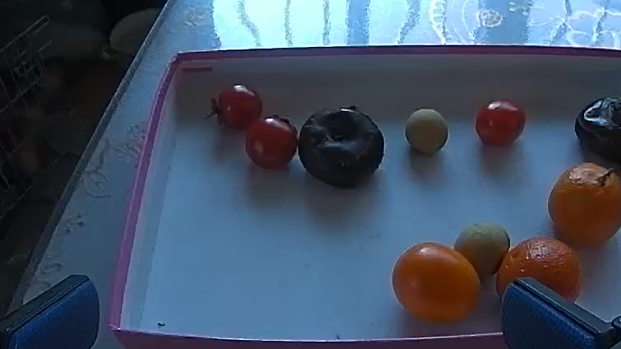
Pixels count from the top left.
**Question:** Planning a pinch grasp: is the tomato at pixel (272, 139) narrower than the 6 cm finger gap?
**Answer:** yes

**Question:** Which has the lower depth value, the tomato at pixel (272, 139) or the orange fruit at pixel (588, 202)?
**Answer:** Going with the orange fruit.

